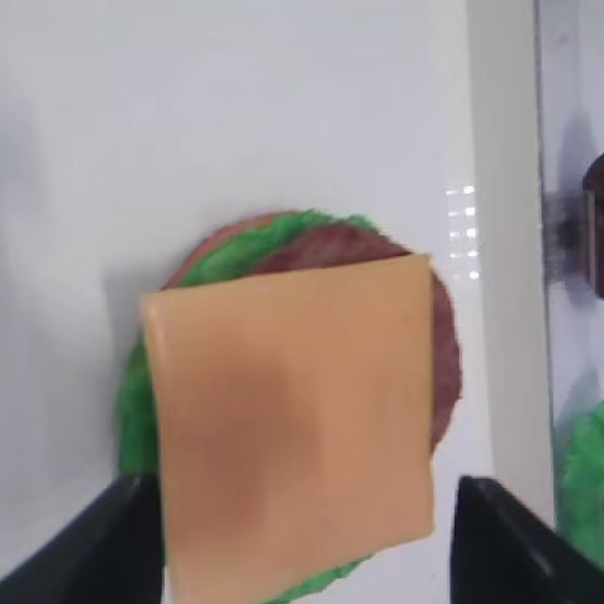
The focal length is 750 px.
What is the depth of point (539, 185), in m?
0.28
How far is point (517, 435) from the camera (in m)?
0.31
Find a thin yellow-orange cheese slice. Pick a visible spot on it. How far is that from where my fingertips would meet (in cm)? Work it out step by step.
Where the fingertips would meet: pixel (310, 504), depth ≈ 12.1 cm
Thin yellow-orange cheese slice: pixel (293, 374), depth ≈ 19.3 cm
Forward = object depth − fingertip depth = 19.3 − 12.1 = 7.2 cm
Right of the fingertips ≈ -0.4 cm
Down from the fingertips ≈ -1.7 cm
Total distance = √(forward² + right² + down²) = √(7.2² + (-0.4)² + (-1.7)²) = 7.4 cm
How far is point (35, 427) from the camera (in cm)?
20.6
